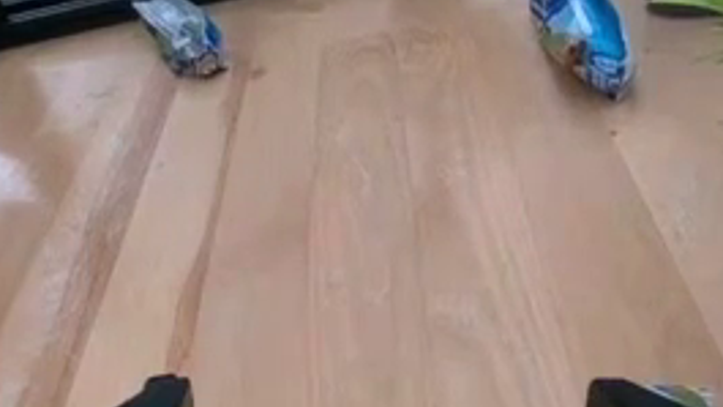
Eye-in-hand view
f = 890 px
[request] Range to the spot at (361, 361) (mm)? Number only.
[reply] 321
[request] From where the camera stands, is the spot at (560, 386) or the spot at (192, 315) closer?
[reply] spot at (560, 386)
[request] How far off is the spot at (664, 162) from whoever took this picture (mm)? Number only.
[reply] 390
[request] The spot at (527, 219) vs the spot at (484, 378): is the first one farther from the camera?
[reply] Yes
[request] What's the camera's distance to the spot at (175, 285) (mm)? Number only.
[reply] 384
